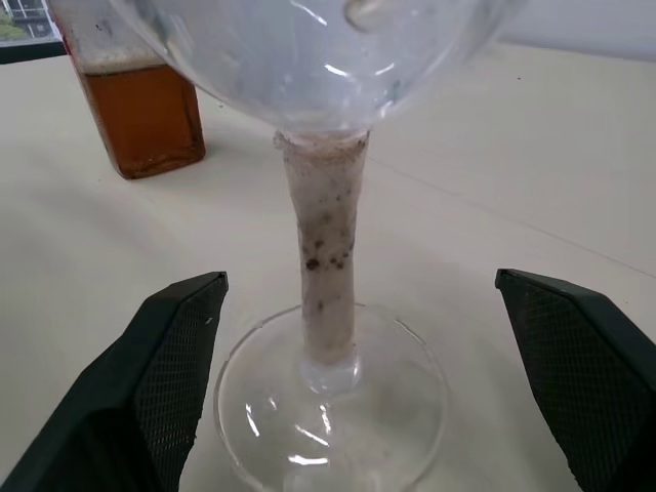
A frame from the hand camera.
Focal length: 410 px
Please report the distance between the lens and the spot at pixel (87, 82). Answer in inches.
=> 8.0 inches
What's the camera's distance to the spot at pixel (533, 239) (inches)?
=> 6.9 inches
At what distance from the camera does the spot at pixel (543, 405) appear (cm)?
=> 8.0 centimeters
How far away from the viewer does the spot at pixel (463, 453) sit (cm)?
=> 10.1 centimeters
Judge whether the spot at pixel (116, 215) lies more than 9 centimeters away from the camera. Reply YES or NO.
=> YES
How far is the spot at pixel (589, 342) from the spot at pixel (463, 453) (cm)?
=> 5.0 centimeters
